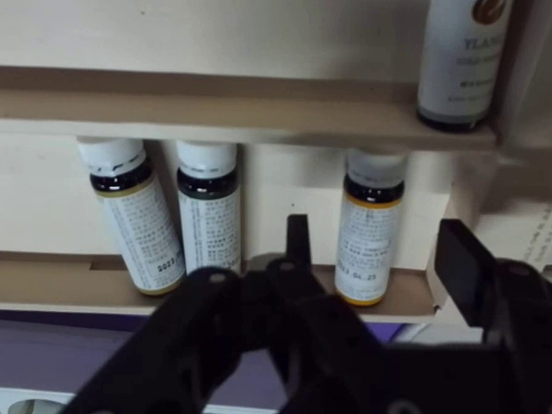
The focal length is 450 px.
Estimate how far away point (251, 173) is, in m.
0.188
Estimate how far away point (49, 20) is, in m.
0.150
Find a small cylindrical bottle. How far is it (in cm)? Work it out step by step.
Location: (375, 170)
Opposite edges: (340, 225), (396, 232)
Span in pixels = sqrt((396 - 340)**2 + (232 - 225)**2) = 56 px
True span ~ 2.2 cm
Depth = focal length * true span / span in pixels = 450 * 2.2 / 56 = 17.7 cm
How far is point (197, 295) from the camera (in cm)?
10.9
